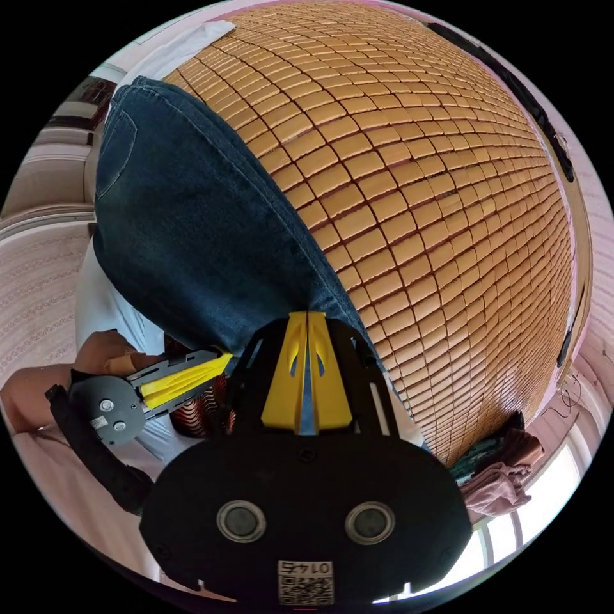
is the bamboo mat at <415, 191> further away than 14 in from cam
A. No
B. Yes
A
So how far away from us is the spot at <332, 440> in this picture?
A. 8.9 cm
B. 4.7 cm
B
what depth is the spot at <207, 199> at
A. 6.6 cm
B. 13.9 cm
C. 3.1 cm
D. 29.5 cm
B
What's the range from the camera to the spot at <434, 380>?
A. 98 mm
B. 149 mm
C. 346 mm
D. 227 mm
D
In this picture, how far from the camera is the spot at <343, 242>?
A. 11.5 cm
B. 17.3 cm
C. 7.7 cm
B
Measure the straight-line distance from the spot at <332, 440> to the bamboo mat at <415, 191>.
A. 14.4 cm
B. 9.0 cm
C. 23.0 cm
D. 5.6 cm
C
